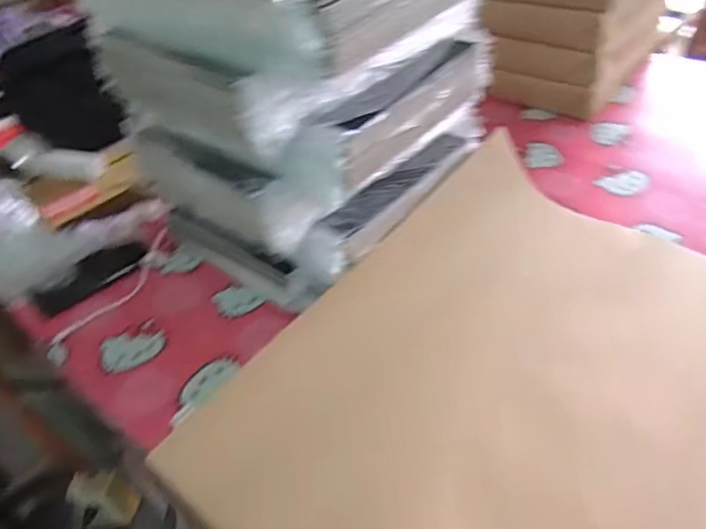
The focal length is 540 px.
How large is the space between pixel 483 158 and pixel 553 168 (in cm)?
19.6

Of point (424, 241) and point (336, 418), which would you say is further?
point (424, 241)

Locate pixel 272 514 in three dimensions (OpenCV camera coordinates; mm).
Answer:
(-78, 247, 543)

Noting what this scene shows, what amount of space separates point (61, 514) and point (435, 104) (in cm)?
133.3

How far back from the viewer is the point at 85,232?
833 millimetres

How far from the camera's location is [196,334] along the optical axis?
2.386ft

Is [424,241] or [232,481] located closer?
[232,481]

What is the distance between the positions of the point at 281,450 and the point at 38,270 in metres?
0.47

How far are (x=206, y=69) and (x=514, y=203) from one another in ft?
1.47

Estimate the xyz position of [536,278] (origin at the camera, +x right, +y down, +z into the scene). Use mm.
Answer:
(260, 20, 749)

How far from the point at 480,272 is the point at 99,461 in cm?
80.8

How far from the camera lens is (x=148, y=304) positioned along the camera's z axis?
771mm

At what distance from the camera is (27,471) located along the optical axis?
59.41 inches

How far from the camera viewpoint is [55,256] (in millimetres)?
807

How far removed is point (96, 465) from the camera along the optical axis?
1068 mm

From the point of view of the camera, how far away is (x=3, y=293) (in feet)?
2.71

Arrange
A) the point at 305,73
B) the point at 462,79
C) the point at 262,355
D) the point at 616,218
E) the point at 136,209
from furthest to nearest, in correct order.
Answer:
1. the point at 136,209
2. the point at 616,218
3. the point at 462,79
4. the point at 262,355
5. the point at 305,73

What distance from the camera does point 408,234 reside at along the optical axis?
0.74 meters

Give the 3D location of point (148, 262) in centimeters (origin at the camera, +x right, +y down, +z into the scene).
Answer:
(-29.3, -0.3, 81.5)

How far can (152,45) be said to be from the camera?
0.59 meters

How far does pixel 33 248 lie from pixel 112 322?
16.2cm

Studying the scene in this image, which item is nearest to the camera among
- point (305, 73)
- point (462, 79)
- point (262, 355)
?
point (305, 73)
